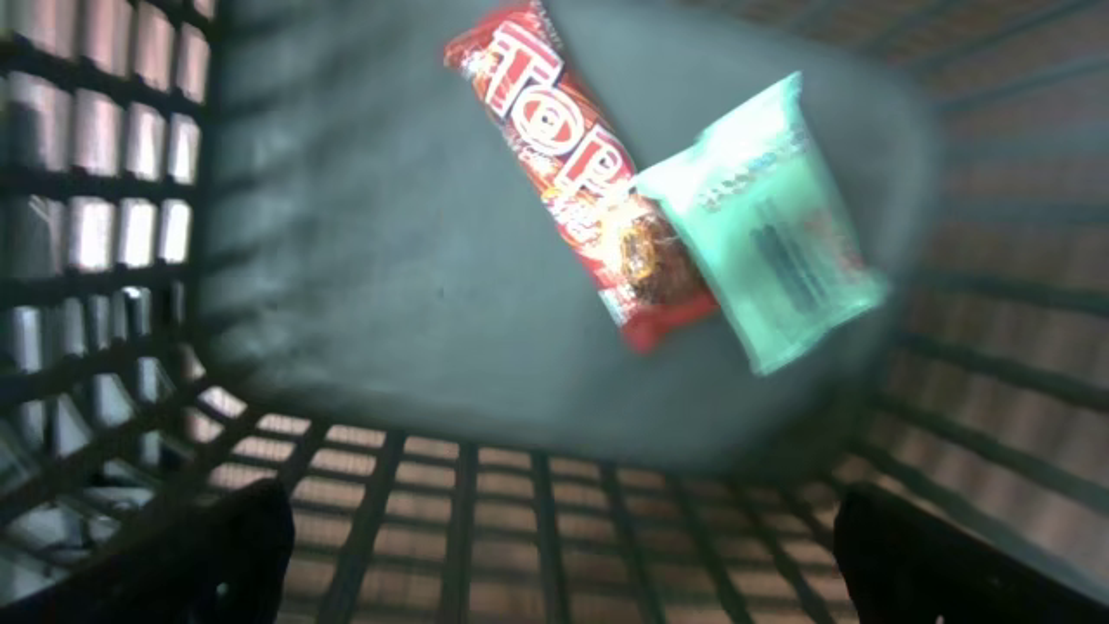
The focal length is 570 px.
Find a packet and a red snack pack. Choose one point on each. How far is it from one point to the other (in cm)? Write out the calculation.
Packet: at (745, 191), depth: about 26.7 cm
Red snack pack: at (614, 227), depth: about 27.4 cm
Difference in the image plane: about 6.4 cm
Depth difference = 27.4 - 26.7 = 0.7 cm
Total distance = sqrt(difference in the image plane^2 + depth difference^2) = sqrt(6.4^2 + 0.7^2) = 6.4 cm
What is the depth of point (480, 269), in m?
0.282
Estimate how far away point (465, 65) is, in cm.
25.9
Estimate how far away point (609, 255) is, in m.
0.277
